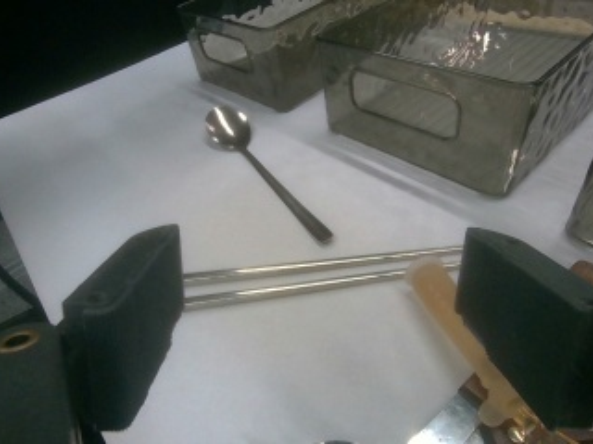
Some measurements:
At what distance from the camera does the beige stick @ 447,320 appear?
[A] 9.1 cm [B] 18.3 cm
[B] 18.3 cm
At what distance from the camera does the spot at 301,37 appear?
[A] 96.5 cm [B] 57.4 cm [C] 34.1 cm
[C] 34.1 cm
At what distance from the camera does the spot at 154,117 appear?
[A] 131.0 cm [B] 40.4 cm [C] 88.5 cm [D] 59.8 cm
[B] 40.4 cm
At what distance from the camera does the spot at 412,222 appear?
[A] 24.9 cm [B] 37.0 cm
[A] 24.9 cm
At what distance from the camera does the spot at 328,311 appear?
[A] 9.9 cm [B] 21.2 cm
[B] 21.2 cm
At what distance from the camera does the spot at 110,413 appear?
[A] 1.7 cm [B] 6.8 cm [C] 3.4 cm [D] 0.8 cm
[B] 6.8 cm
What's the distance to the spot at 512,93 from the camera position?
[A] 64.9 cm [B] 20.5 cm [C] 36.5 cm [D] 115.3 cm
[B] 20.5 cm
Estimate how far the spot at 154,117 lies from the beige stick @ 447,320 in the physical scene.
[A] 34.1 cm [B] 20.3 cm [C] 57.4 cm
[A] 34.1 cm
